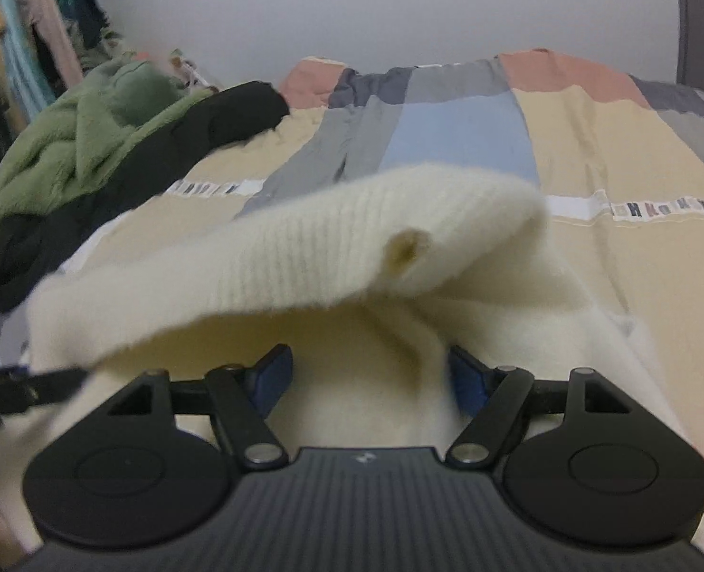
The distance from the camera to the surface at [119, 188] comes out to 492 mm.
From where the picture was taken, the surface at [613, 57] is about 1060 mm away.
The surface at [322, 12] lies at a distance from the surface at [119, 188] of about 1432 mm.
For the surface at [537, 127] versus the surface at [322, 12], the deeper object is the surface at [322, 12].
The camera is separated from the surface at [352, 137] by 444 mm.
